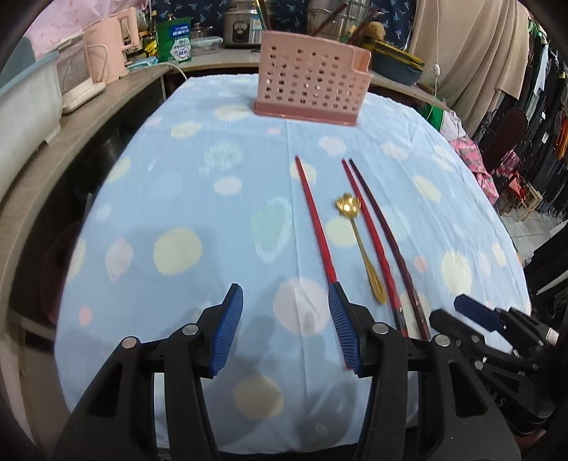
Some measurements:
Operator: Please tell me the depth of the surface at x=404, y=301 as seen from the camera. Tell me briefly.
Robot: 0.172 metres from the camera.
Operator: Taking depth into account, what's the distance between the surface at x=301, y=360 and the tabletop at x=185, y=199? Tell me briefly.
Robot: 0.185 metres or so.
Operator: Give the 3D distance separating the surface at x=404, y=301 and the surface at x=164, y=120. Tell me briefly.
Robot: That's roughly 0.420 metres.
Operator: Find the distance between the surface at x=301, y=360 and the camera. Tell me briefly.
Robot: It's roughly 0.138 metres from the lens.
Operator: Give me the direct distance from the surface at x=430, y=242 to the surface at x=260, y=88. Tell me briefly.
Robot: Roughly 0.323 metres in a straight line.
